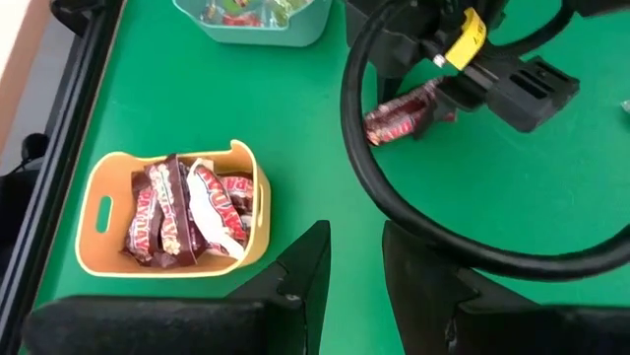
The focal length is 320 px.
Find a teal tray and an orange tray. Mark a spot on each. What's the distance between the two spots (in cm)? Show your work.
Teal tray: pixel (296, 31), depth ~ 30.6 cm
Orange tray: pixel (103, 192), depth ~ 28.0 cm
Gap in the image plane ~ 22.9 cm
Depth gap = 30.6 - 28.0 = 2.6 cm
Distance = sqrt(gap in the image plane**2 + depth gap**2) = sqrt(22.9**2 + 2.6**2) = 23.0 cm
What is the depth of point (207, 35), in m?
0.37
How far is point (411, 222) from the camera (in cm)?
7.9
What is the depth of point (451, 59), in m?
0.18
